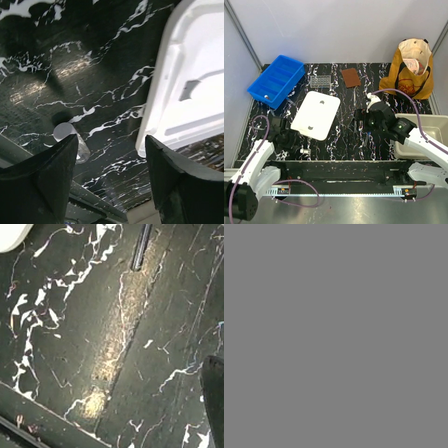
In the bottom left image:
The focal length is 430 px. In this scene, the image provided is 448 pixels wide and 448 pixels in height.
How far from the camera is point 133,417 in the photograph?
0.33 meters

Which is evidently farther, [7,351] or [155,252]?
[7,351]

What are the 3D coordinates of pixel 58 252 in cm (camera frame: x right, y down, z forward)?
(-4.4, -6.8, 33.9)

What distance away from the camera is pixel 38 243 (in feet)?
1.13

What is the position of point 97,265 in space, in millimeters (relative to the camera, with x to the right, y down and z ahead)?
(-11, -55, 327)

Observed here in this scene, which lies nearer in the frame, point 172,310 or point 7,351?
point 172,310

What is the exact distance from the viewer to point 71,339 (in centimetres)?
34.4

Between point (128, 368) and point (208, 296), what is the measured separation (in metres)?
0.08

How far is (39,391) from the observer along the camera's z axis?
363 millimetres

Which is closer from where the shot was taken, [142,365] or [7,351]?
[142,365]

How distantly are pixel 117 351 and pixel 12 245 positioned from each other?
12.0 centimetres

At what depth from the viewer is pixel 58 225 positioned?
336 mm

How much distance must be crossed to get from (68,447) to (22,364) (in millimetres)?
83

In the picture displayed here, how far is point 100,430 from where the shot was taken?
1.126ft

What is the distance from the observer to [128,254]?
316 mm

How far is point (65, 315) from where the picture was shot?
34.3cm

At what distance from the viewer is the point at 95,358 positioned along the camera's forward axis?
1.106 ft

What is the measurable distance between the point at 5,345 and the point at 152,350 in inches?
5.32

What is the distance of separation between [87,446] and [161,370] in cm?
10.0

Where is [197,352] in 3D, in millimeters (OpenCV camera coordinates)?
(60, 11, 305)

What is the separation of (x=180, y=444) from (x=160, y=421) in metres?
0.02
